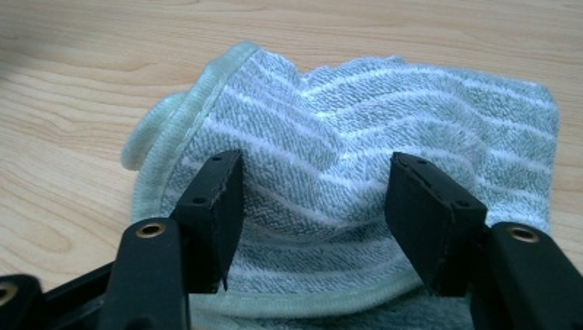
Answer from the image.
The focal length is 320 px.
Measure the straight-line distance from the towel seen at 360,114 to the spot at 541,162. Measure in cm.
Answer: Roughly 7.3 cm
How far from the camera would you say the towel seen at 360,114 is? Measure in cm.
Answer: Roughly 12.4 cm
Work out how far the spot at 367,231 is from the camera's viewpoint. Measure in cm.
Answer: Roughly 10.4 cm
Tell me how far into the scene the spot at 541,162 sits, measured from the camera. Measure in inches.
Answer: Roughly 4.9 in
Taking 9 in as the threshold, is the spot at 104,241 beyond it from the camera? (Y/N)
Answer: N
